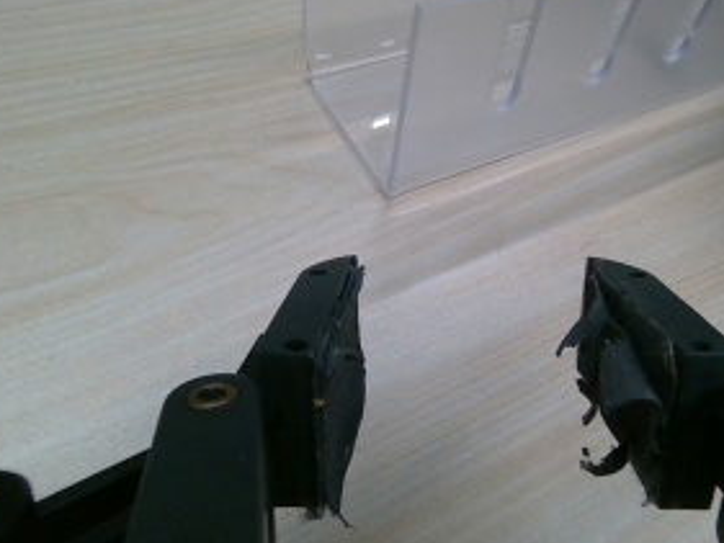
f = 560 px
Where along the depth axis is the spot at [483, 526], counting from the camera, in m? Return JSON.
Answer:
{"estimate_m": 0.131}
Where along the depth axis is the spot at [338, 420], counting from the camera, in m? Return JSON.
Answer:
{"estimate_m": 0.084}
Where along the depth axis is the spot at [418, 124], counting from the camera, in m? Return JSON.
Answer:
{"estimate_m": 0.155}
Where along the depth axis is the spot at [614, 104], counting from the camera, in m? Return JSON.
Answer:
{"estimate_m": 0.198}
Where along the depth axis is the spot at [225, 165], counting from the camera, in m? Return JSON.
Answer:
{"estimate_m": 0.189}
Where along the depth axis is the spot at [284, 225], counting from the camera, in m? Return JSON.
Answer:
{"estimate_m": 0.177}
